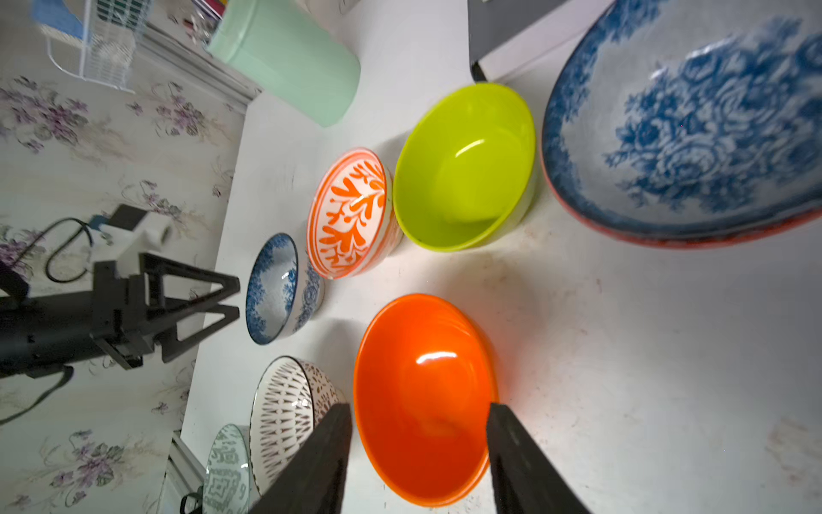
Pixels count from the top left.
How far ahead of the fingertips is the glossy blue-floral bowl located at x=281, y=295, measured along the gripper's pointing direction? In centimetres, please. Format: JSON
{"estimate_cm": 24.9}
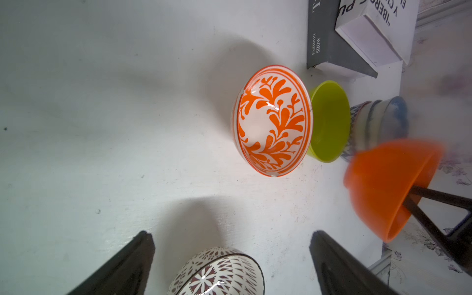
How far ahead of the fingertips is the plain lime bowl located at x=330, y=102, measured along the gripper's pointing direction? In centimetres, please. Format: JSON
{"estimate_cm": 20.7}
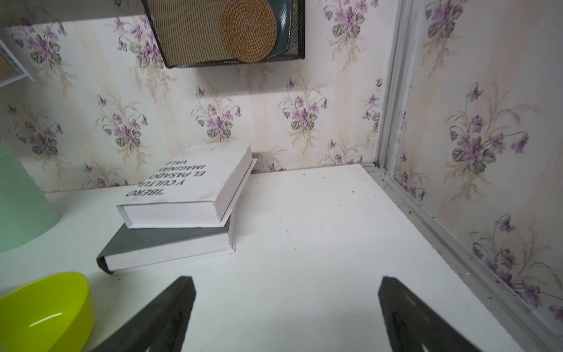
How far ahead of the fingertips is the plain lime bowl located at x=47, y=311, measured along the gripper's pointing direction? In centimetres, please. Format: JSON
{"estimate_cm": 6.6}
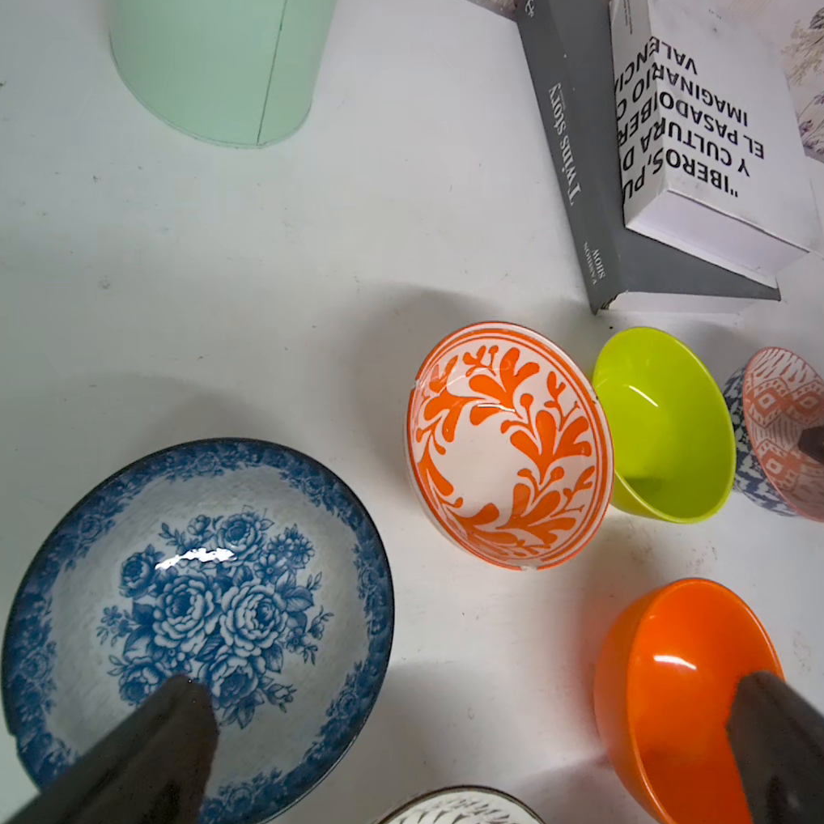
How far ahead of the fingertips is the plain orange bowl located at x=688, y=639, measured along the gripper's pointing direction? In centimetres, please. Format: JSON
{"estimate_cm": 15.2}
